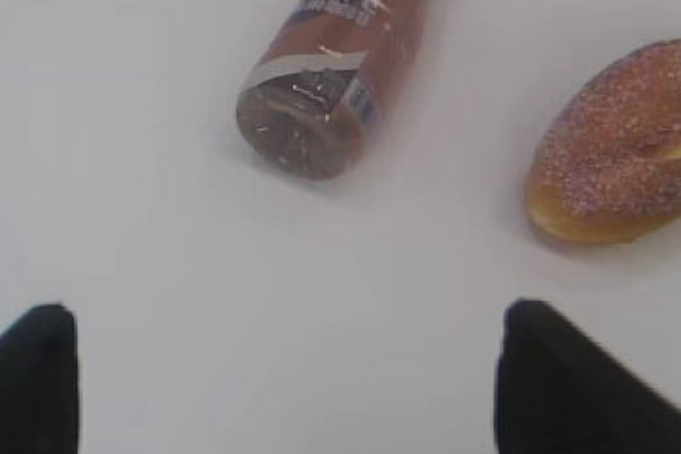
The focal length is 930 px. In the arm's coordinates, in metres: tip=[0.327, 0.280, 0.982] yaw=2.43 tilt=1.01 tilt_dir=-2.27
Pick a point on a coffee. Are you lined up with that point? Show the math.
Coffee: pixel (343, 63)
Where the gripper would land if it went straight down: below the image
Error right in the image ≈ 0.022 m
Error up in the image ≈ 0.198 m
Image right, in the arm's axes = (cos(yaw), sin(yaw)) = (cos(2.43), sin(2.43)) = (-0.757, 0.653)
Image up, in the arm's axes = (-sin(yaw), cos(yaw)) = (-0.653, -0.757)
Move = error right × image right + error up × image up = 0.022 × (-0.757, 0.653) + 0.198 × (-0.653, -0.757) = (-0.146, -0.136) m
Goal = tip + move = (0.327, 0.280) + (-0.146, -0.136) = (0.181, 0.144) m
Length of the move = √((-0.146)² + (-0.136)²) = 0.200 m
Lined up (within 0.02 m)? 0.200 ≥ 0.02, so no
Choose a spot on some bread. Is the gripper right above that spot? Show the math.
Bread: pixel (651, 139)
Where the gripper would land if it went straight down: below the image
Error right in the image ≈ 0.136 m
Error up in the image ≈ 0.158 m
Image right, in the arm's axes = (cos(yaw), sin(yaw)) = (cos(2.43), sin(2.43)) = (-0.757, 0.653)
Image up, in the arm's axes = (-sin(yaw), cos(yaw)) = (-0.653, -0.757)
Move = error right × image right + error up × image up = 0.136 × (-0.757, 0.653) + 0.158 × (-0.653, -0.757) = (-0.206, -0.031) m
Goal = tip + move = (0.327, 0.280) + (-0.206, -0.031) = (0.121, 0.249) m
Length of the move = √((-0.206)² + (-0.031)²) = 0.208 m
Lined up (within 0.02 m)? 0.208 ≥ 0.02, so no
